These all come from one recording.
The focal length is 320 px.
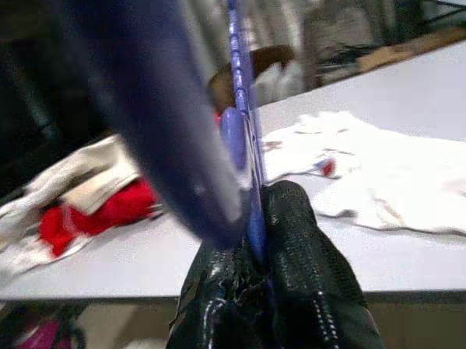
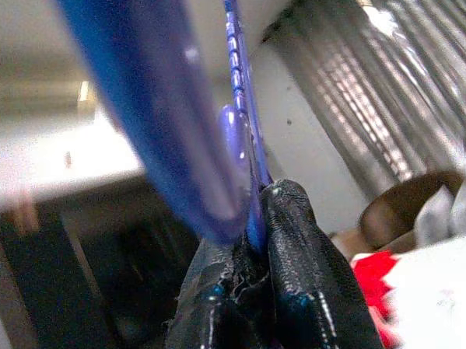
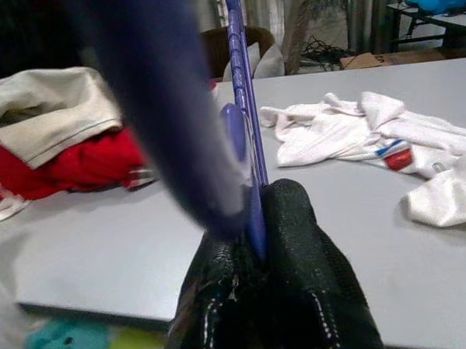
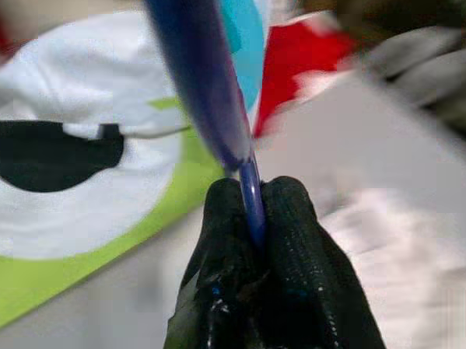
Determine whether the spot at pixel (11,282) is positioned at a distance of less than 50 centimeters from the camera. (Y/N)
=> Y.
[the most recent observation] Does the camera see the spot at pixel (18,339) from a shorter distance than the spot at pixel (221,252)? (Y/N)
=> N.
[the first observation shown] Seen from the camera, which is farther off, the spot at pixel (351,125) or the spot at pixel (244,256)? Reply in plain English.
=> From the camera's viewpoint, the farther of the spot at pixel (351,125) and the spot at pixel (244,256) is the spot at pixel (351,125).
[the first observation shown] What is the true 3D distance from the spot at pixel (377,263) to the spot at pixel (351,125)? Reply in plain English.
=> The spot at pixel (377,263) and the spot at pixel (351,125) sit about 38 centimeters from each other.
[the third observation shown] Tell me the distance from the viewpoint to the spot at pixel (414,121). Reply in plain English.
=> The camera sees the spot at pixel (414,121) at a depth of 47 centimeters.
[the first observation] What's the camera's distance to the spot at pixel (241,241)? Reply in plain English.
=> The range from the camera to the spot at pixel (241,241) is 7 centimeters.
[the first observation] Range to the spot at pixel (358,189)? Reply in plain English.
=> The photo places the spot at pixel (358,189) at a depth of 42 centimeters.
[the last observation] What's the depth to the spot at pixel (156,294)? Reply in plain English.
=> The camera depth at the spot at pixel (156,294) is 23 centimeters.
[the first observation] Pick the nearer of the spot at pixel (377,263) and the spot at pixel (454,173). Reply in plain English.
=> Out of the spot at pixel (377,263) and the spot at pixel (454,173), closest to the camera is the spot at pixel (377,263).
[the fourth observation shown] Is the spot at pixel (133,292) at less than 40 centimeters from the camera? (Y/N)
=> Y.
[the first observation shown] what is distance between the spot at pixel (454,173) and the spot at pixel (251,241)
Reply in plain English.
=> The distance separating the spot at pixel (454,173) and the spot at pixel (251,241) is roughly 40 centimeters.
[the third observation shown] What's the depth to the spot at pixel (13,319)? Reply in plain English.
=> In camera coordinates, the spot at pixel (13,319) has a depth of 26 centimeters.
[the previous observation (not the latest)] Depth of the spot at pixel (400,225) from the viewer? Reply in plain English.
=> Looking through the camera, the spot at pixel (400,225) is about 29 centimeters away.
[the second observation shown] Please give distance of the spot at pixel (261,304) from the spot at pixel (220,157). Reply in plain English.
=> Taking depth into account, the spot at pixel (261,304) and the spot at pixel (220,157) are 3 centimeters apart.
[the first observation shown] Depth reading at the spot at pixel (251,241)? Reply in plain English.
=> From where the picture was taken, the spot at pixel (251,241) is about 7 centimeters away.
